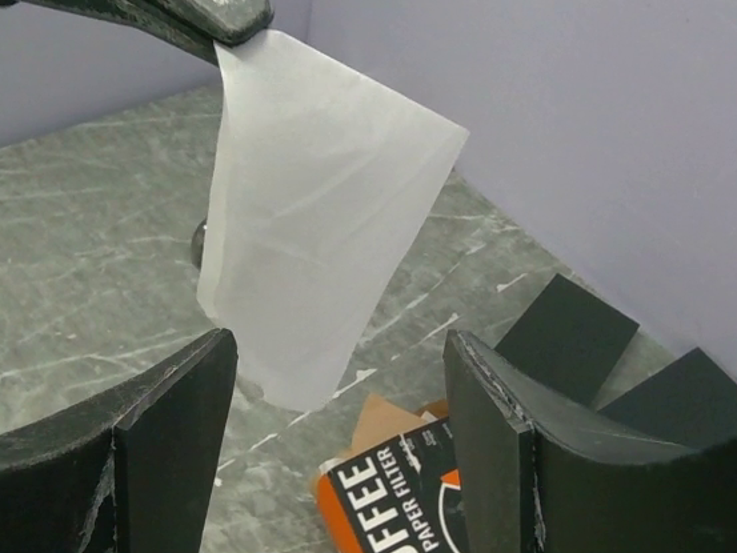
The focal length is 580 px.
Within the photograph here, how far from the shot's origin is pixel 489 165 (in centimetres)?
72.2

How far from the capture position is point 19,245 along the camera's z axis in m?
0.61

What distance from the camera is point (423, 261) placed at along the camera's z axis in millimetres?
657

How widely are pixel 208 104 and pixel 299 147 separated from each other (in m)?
0.74

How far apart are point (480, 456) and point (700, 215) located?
52.6cm

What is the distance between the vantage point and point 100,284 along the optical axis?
0.59 meters

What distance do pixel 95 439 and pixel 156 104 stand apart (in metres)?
0.80

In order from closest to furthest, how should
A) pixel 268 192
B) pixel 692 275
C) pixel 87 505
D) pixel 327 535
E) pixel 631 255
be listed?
pixel 87 505 → pixel 268 192 → pixel 327 535 → pixel 692 275 → pixel 631 255

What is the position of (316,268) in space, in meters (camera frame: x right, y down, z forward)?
(-0.011, -0.002, 0.126)

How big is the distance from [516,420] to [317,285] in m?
0.06

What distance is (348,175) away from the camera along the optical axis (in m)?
0.12

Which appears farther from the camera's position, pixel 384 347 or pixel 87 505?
pixel 384 347

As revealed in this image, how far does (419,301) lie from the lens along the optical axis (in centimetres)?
62.0

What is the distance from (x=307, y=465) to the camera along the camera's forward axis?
49.4 centimetres

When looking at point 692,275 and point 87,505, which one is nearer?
point 87,505

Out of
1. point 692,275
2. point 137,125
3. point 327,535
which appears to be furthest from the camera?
point 137,125

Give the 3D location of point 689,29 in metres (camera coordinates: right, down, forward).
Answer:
(0.269, -0.207, 0.482)

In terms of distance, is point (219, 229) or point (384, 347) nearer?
point (219, 229)

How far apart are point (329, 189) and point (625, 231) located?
560 millimetres

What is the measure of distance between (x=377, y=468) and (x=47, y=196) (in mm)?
495

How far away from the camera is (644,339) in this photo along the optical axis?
0.62 m

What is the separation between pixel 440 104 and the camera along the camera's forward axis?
752 millimetres

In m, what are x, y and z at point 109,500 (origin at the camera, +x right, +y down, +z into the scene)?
(-0.035, 0.030, 0.077)
